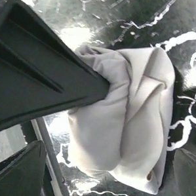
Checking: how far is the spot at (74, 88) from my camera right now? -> 6.1 in.
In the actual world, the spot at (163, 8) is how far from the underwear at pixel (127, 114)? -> 2.8 in.
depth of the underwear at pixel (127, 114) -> 6.9 in.
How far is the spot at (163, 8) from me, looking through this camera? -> 6.0 in.
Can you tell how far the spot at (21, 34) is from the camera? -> 5.5 in.
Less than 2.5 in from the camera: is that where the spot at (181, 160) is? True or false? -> False.
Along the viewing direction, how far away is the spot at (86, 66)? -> 6.3 in.
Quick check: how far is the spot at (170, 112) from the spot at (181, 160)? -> 1.5 in.
